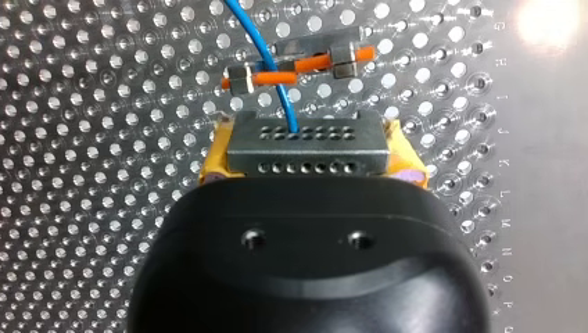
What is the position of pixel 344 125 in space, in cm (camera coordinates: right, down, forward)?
(1.8, -1.6, 14.3)

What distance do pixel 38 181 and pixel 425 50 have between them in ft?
1.007

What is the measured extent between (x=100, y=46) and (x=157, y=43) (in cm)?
4.3

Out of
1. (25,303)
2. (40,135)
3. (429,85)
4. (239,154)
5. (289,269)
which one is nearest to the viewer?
(289,269)

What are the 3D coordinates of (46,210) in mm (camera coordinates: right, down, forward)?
(-203, 32, 343)

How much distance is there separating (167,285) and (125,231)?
0.877ft

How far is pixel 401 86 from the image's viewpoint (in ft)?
0.834

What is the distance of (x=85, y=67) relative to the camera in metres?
0.295

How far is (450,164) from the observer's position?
26.2 cm

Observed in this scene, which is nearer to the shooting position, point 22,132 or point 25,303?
point 22,132

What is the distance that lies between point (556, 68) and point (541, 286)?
14.0 cm

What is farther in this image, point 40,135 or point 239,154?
point 40,135

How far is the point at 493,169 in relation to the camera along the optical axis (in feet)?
0.847

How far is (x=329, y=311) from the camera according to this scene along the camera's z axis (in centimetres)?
7.8

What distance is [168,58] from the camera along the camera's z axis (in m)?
0.280

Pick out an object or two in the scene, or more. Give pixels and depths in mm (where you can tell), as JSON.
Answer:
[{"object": "orange-and-metal clip", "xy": [298, 65]}, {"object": "grey connector", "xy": [305, 131], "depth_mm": 143}, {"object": "blue cable", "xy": [265, 50]}]

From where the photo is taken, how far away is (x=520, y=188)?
25.8 cm

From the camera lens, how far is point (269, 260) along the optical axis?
0.083m
